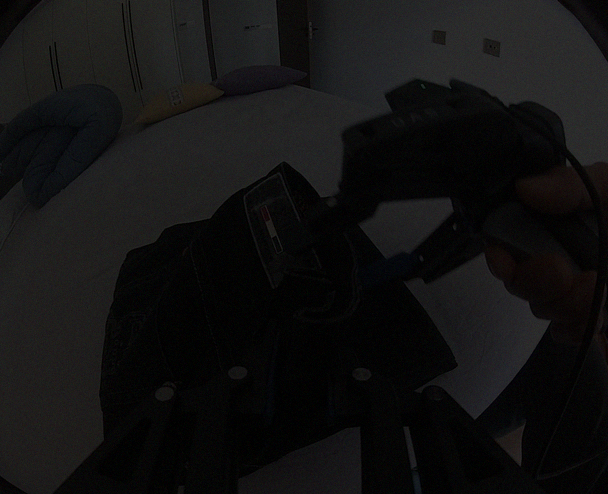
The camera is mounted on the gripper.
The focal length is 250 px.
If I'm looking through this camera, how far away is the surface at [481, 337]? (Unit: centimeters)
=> 19.8
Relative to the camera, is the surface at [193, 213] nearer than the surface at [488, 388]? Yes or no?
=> No
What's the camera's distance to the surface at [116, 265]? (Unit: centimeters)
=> 28.0
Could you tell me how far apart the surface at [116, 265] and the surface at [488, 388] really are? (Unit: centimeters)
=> 48.7
